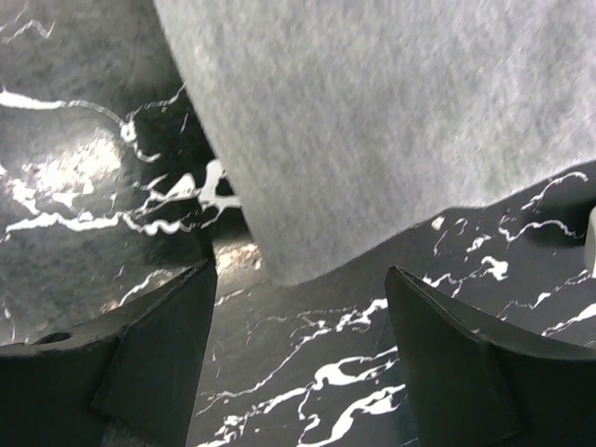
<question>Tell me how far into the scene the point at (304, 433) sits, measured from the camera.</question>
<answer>The camera is 8.6 in from the point at (304, 433).</answer>
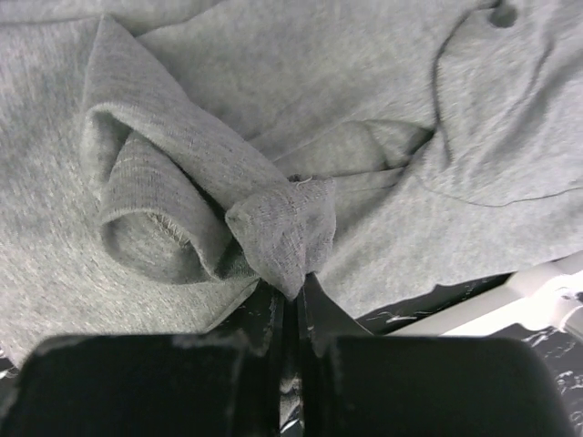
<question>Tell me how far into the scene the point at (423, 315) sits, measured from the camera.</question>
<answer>The camera is 11.1 in from the point at (423, 315).</answer>
